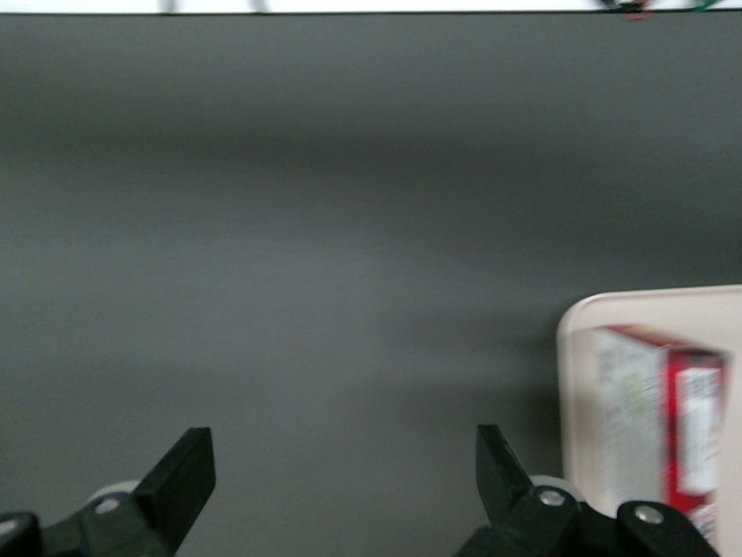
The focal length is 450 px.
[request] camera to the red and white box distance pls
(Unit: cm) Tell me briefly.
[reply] It's about 29.4 centimetres away.
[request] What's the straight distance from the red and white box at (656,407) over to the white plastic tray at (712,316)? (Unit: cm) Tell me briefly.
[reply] 12.8 centimetres or so.
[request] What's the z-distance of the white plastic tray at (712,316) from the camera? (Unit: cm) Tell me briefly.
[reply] Maybe 36.5 centimetres.
